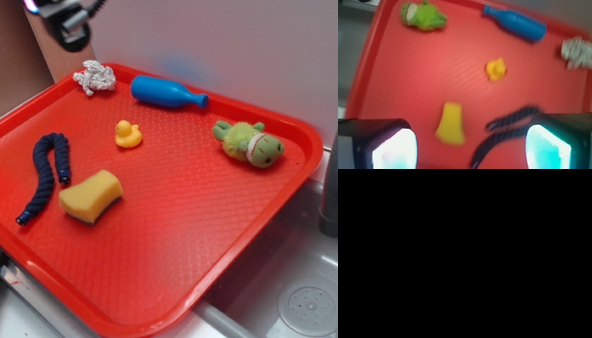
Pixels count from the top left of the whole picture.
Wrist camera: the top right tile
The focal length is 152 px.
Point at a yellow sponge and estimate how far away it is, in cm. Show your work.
Position in the image: (450, 122)
Edges: (450, 102), (450, 144)
Size in pixels = 144 - 102 = 42 px
Real size ~ 6.1 cm
Depth = focal length * real size / size in pixels = 152 * 6.1 / 42 = 22.1 cm
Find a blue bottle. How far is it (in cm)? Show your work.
Position in the image: (515, 23)
Edges: (483, 9), (544, 35)
Size in pixels = sqrt((544 - 483)**2 + (35 - 9)**2) = 66 px
Real size ~ 11.2 cm
Depth = focal length * real size / size in pixels = 152 * 11.2 / 66 = 25.8 cm
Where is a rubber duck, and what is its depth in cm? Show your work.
Position in the image: (496, 68)
Edges: (492, 60), (500, 79)
Size in pixels = sqrt((500 - 492)**2 + (79 - 60)**2) = 21 px
Real size ~ 3.5 cm
Depth = focal length * real size / size in pixels = 152 * 3.5 / 21 = 25.3 cm
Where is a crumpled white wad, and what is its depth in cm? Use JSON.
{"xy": [578, 52], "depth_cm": 25.5}
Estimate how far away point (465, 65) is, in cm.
25.9
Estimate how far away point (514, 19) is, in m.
0.251
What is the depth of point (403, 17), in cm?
23.1
